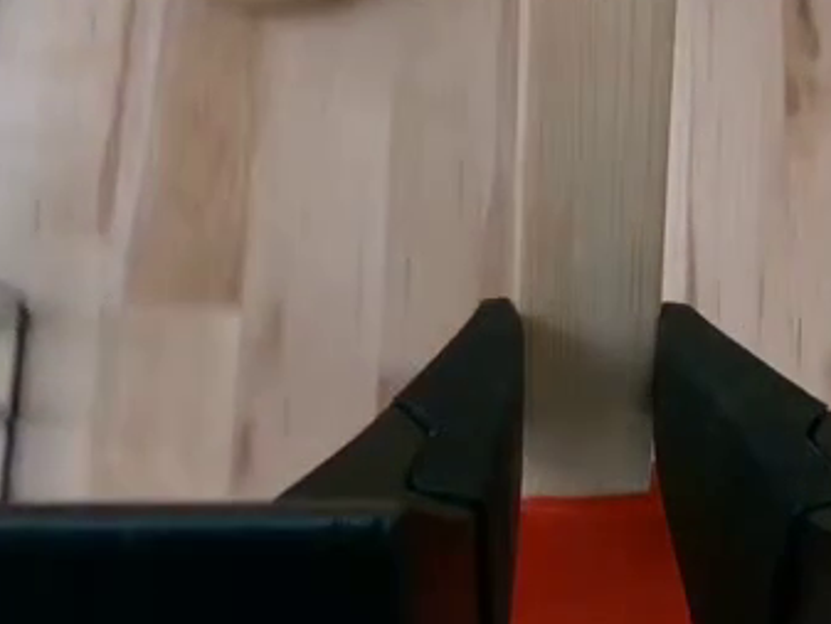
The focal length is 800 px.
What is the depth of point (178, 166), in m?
0.260
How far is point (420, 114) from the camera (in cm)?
26.6
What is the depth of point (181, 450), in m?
0.244
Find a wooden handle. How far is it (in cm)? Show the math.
Position in the image: (597, 346)
Edge pixels: (519, 129), (670, 131)
Apparent size = √((670 - 519)² + (131 - 129)²) = 151 px
Physical size ≈ 1.7 cm
Depth = focal length × physical size / apparent size = 800 × 1.7 / 151 = 9.0 cm
